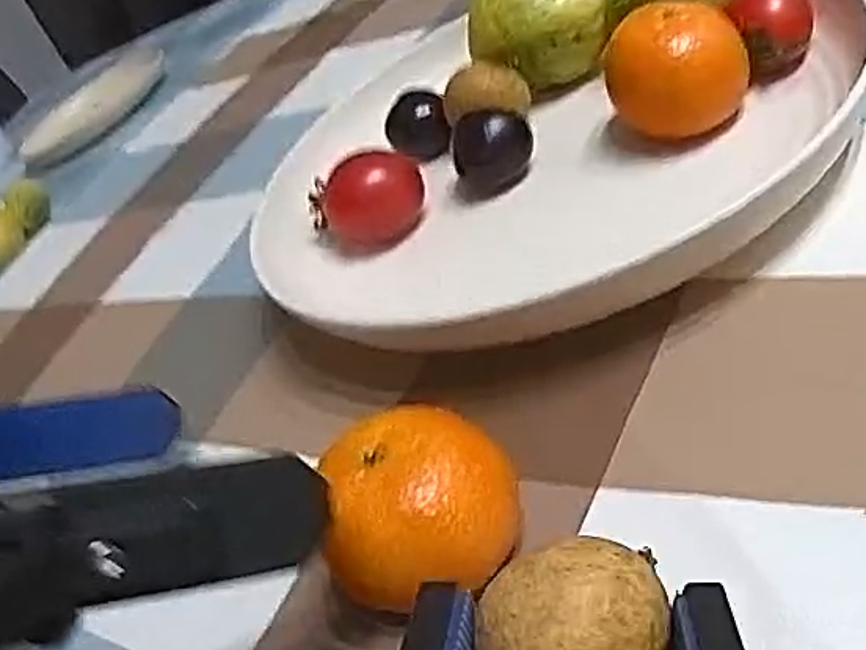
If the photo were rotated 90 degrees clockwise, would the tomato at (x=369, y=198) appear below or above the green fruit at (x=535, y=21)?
above
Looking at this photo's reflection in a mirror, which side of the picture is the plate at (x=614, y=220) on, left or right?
left
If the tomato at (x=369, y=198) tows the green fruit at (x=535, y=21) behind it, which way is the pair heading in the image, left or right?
left
